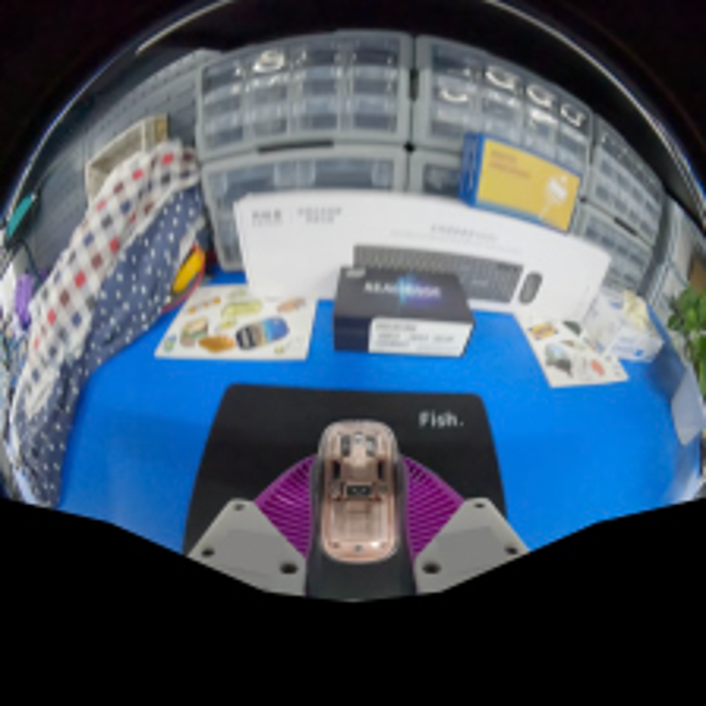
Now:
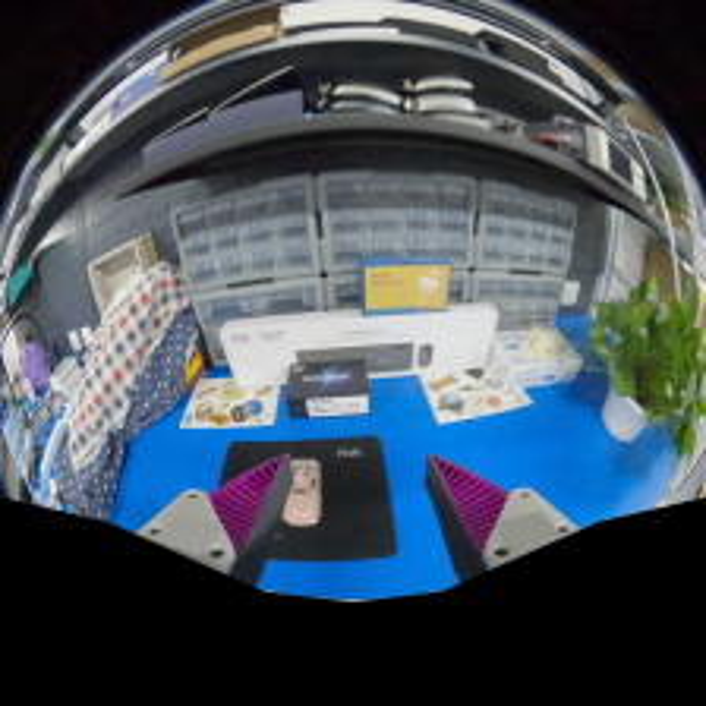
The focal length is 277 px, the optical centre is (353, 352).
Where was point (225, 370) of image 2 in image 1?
[236, 276]
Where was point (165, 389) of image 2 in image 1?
[142, 296]
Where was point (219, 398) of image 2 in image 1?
[220, 314]
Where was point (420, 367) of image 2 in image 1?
[520, 303]
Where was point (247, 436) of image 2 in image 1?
[258, 375]
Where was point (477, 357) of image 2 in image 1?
[578, 308]
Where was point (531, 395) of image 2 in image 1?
[625, 369]
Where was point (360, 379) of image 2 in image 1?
[458, 300]
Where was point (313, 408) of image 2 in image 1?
[379, 336]
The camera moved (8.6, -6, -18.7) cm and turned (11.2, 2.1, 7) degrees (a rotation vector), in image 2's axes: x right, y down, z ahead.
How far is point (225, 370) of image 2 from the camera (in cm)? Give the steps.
Same point in image 1: (236, 276)
Lens distortion: too large to triangulate
Depth ≈ 60.8 cm
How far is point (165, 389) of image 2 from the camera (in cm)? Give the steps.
Same point in image 1: (142, 296)
Lens distortion: too large to triangulate
Depth ≈ 47.1 cm
